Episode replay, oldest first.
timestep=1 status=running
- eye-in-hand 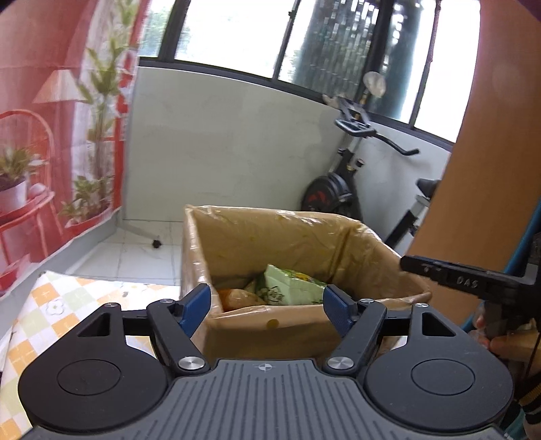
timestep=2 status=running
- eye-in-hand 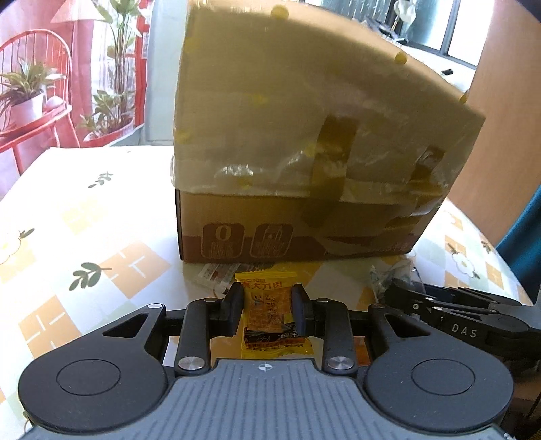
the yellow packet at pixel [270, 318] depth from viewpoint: 0.14 m
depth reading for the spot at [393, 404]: 0.04 m
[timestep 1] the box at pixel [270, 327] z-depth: 0.18 m
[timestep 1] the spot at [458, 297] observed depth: 0.49 m
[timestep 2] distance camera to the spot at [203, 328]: 0.08 m
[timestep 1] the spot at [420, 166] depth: 1.15 m
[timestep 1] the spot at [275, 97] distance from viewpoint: 1.44 m
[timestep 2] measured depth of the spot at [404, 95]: 0.15 m
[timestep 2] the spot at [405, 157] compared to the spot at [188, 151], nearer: the spot at [188, 151]
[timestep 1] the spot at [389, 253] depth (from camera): 0.35 m
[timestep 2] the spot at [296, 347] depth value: 0.14 m
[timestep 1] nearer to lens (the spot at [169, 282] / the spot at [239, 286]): the spot at [239, 286]
